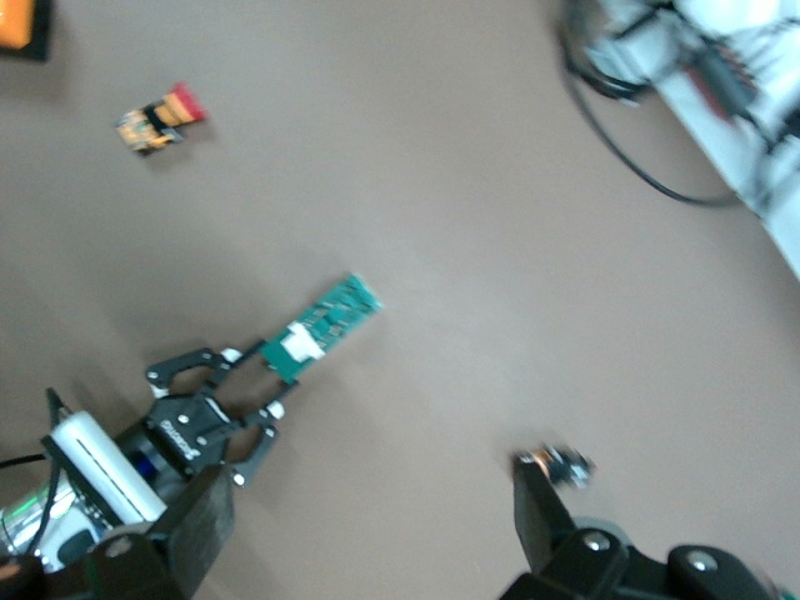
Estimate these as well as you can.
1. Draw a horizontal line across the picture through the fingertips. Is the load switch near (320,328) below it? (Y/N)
N
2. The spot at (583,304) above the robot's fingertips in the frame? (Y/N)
Y
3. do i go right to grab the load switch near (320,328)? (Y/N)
N
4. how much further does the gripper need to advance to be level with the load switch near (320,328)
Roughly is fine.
about 31 cm
